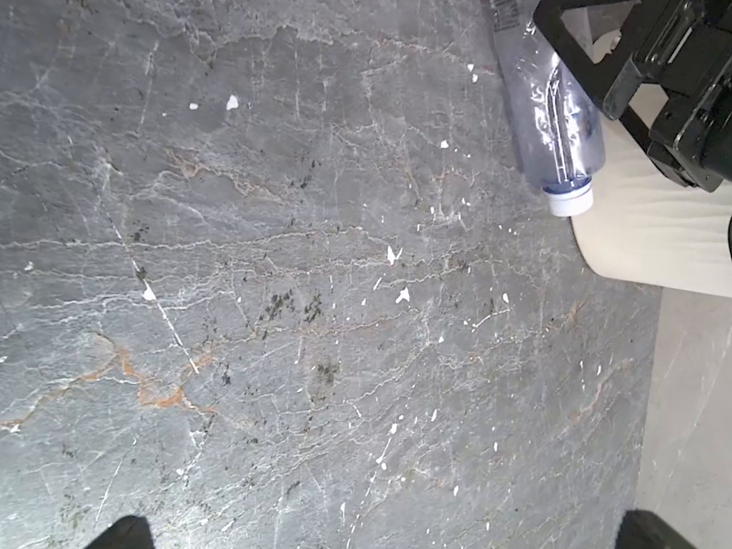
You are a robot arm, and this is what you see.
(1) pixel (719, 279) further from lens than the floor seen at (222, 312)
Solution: yes
